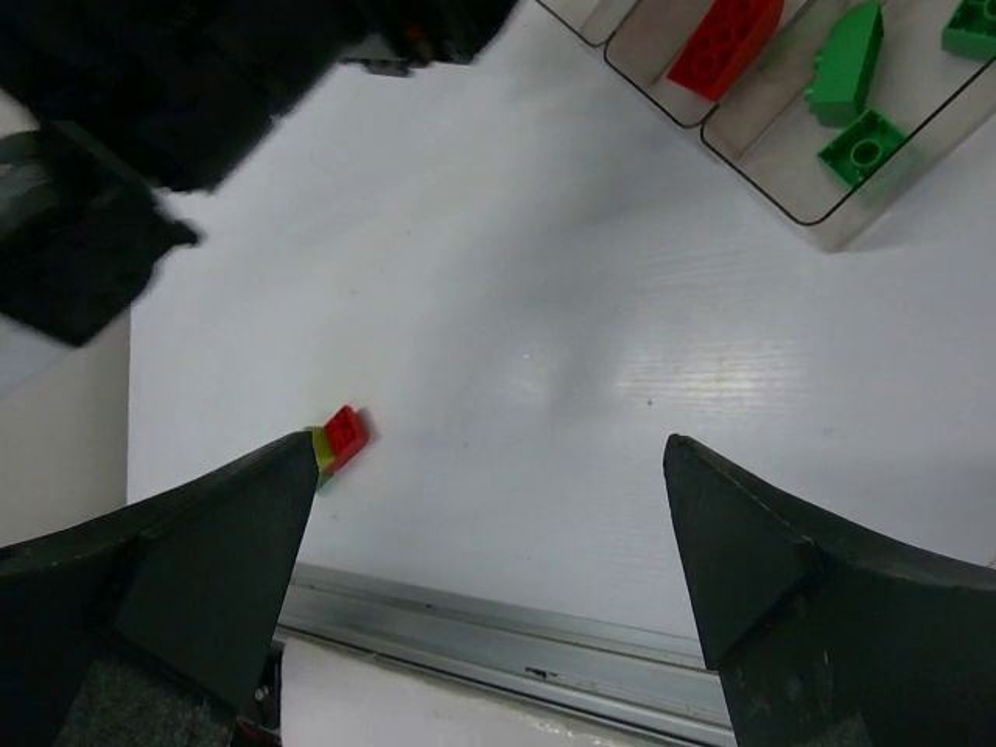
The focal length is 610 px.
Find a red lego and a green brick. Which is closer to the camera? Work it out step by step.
Red lego: pixel (347, 434), depth ≈ 50.0 cm
Green brick: pixel (856, 154), depth ≈ 28.9 cm
Compare the depths: 28.9 < 50.0
Answer: green brick
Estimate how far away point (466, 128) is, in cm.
46.4
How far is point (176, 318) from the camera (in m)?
0.709
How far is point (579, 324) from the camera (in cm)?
39.9
